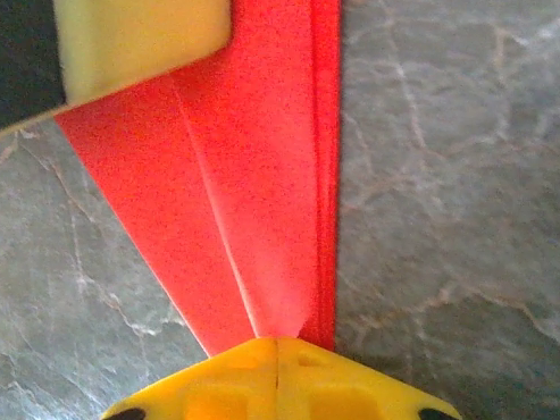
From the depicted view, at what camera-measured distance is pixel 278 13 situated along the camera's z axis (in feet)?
0.27

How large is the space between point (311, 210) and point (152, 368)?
0.07 meters

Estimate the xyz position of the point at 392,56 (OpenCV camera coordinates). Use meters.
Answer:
(0.019, -0.027, 0.075)

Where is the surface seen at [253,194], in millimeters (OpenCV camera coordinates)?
(-5, -3, 92)

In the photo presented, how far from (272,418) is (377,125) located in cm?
5.0

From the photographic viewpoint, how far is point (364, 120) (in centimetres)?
8.0

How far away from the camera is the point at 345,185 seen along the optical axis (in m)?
0.08

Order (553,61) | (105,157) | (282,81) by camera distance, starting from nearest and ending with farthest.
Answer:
(553,61)
(282,81)
(105,157)

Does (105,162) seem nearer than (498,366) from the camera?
No

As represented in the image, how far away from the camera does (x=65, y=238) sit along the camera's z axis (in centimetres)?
13.4

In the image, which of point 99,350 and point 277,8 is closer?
point 277,8

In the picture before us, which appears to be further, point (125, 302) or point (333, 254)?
point (125, 302)

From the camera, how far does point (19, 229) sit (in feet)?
0.48

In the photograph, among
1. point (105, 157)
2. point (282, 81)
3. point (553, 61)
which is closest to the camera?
point (553, 61)

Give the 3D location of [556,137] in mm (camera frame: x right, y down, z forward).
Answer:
(41, -11, 65)

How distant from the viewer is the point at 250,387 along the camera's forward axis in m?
0.07

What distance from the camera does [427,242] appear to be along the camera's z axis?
0.08 meters

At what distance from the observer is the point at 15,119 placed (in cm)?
6.4

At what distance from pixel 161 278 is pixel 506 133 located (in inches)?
3.25

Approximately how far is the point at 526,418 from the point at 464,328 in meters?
0.02

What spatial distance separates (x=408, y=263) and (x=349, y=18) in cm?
4.5

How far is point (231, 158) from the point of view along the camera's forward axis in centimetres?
9.3
